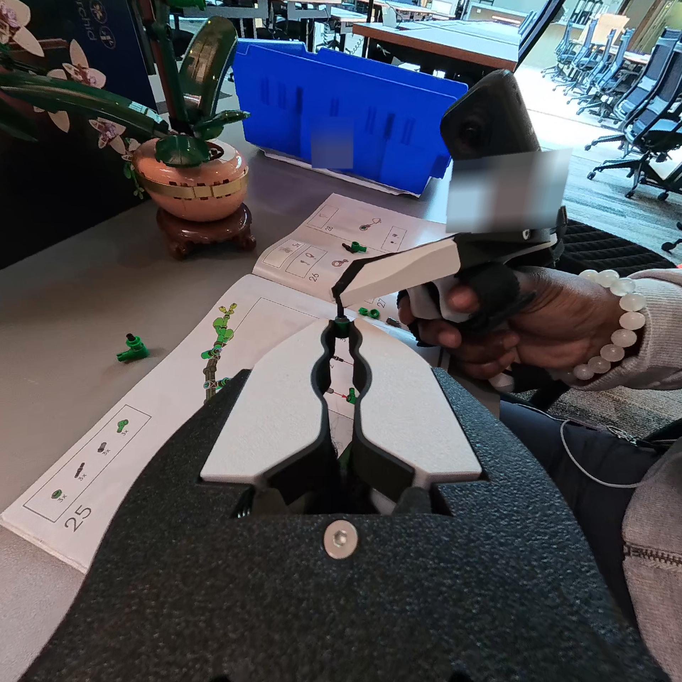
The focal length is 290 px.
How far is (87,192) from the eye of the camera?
24.4 centimetres

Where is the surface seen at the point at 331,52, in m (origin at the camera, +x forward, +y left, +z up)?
(0.456, 0.014, 0.459)

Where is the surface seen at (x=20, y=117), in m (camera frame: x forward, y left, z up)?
(0.192, 0.215, 0.150)

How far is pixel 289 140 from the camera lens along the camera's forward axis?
1.271ft

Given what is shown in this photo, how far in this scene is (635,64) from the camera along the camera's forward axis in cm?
421.0

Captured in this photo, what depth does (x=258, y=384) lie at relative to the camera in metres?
0.09

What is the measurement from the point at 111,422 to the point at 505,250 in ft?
0.73

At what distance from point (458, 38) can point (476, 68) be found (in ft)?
1.38

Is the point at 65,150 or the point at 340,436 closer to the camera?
the point at 340,436

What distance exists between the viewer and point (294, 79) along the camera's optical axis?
33.2 cm

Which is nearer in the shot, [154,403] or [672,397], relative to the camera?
[154,403]

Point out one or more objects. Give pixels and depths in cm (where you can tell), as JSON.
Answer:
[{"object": "pink brick-built orchid pot", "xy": [190, 180], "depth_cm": 20.2}, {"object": "open instruction booklet", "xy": [258, 332], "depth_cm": 20.8}, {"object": "blue bin", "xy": [329, 115]}, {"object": "thin black pin", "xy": [340, 310], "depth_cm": 13.2}]

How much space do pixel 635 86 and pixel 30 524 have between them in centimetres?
535.9

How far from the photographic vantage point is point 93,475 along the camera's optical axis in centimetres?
13.9

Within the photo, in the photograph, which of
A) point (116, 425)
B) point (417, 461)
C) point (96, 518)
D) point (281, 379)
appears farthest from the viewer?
point (116, 425)

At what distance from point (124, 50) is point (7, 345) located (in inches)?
9.62

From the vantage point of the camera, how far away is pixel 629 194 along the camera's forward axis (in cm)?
256.7

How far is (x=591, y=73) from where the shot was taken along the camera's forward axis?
4.51 meters
